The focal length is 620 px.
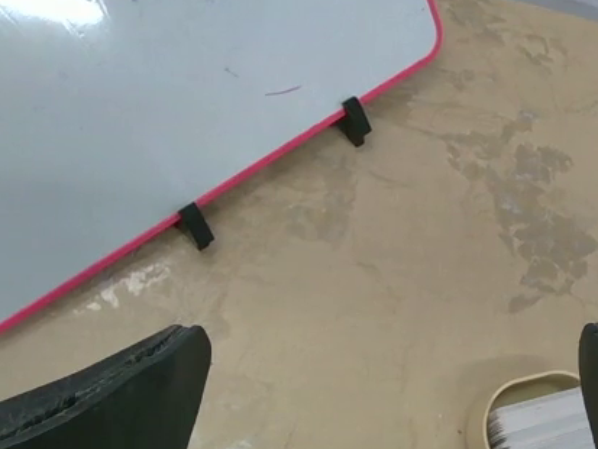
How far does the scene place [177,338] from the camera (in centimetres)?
13.8

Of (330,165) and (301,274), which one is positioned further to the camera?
(330,165)

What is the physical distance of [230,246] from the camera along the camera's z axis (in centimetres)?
48.0

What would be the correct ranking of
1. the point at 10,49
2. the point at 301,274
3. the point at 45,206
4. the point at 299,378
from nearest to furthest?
the point at 10,49 < the point at 45,206 < the point at 299,378 < the point at 301,274

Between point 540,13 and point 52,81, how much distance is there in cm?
46.7

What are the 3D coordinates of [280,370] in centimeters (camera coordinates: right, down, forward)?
(-1.2, 10.3, 44.9)

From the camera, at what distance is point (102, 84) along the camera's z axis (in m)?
0.417

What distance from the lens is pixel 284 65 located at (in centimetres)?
46.5

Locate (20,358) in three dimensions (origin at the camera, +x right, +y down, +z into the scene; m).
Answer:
(-0.173, 0.085, 0.435)

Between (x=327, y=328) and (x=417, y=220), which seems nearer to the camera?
(x=327, y=328)

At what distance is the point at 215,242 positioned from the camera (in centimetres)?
48.0

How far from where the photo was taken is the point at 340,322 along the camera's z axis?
467 mm

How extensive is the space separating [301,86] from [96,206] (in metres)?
0.165

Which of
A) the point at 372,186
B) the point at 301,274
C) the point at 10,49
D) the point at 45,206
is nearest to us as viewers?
the point at 10,49

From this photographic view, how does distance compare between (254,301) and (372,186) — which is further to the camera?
(372,186)

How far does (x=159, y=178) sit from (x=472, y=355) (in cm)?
26.2

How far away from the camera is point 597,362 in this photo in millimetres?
123

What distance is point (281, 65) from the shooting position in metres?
0.463

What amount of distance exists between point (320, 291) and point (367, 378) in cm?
7.3

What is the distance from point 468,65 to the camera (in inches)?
22.68

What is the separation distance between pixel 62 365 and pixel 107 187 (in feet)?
0.389

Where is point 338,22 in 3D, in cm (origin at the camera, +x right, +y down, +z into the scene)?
(3.1, -15.2, 47.3)

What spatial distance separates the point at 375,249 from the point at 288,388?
0.126 meters
